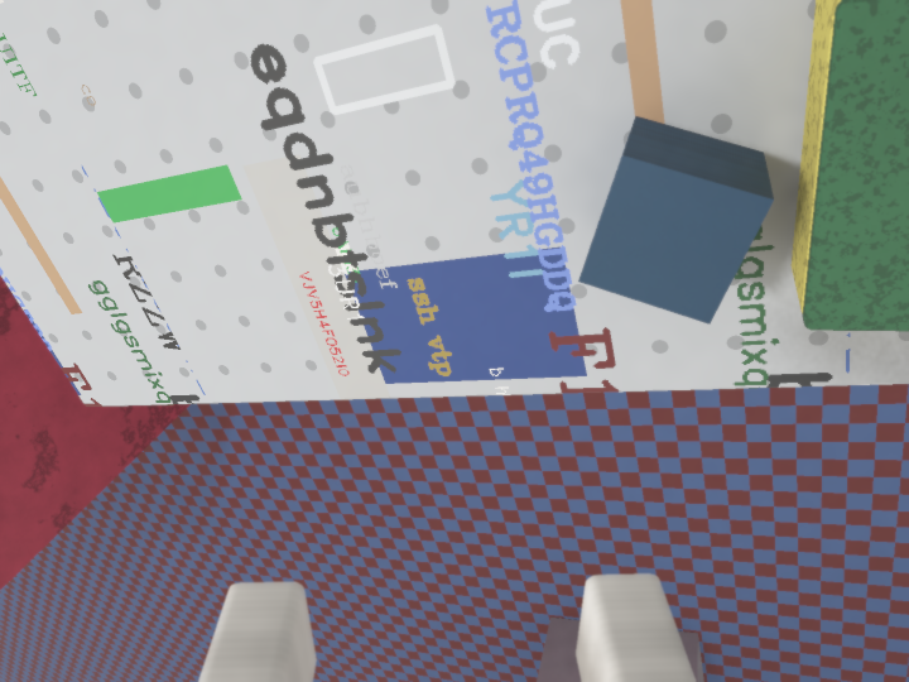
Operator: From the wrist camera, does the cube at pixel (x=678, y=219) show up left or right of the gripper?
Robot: right
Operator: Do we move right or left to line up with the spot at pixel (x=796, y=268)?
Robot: right
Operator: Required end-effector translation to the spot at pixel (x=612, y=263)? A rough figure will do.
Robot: right by 52 mm, up by 10 mm, forward by 116 mm
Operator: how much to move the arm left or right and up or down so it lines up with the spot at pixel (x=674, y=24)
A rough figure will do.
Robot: right by 71 mm, up by 72 mm
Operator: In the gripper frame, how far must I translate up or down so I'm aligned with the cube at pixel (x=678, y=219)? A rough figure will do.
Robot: up by 26 mm
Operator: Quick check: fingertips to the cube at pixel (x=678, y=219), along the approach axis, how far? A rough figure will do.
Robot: 109 mm
